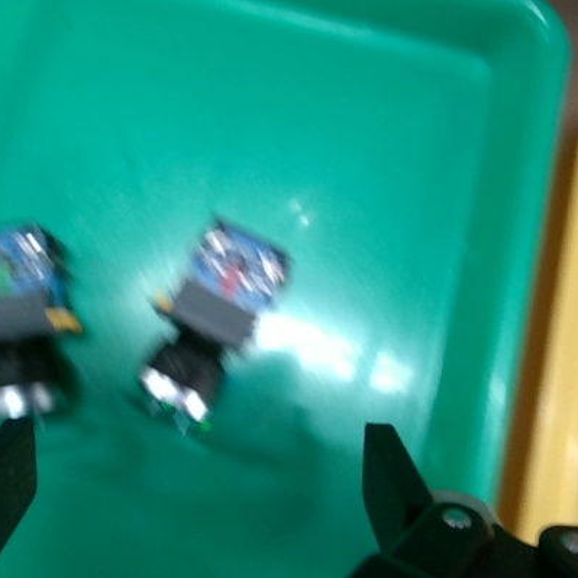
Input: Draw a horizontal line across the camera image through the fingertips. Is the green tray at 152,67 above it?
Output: Yes.
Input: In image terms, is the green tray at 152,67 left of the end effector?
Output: Yes
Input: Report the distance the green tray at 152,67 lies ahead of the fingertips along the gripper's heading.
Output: The approach depth from the fingertips to the green tray at 152,67 is about 10.5 cm.
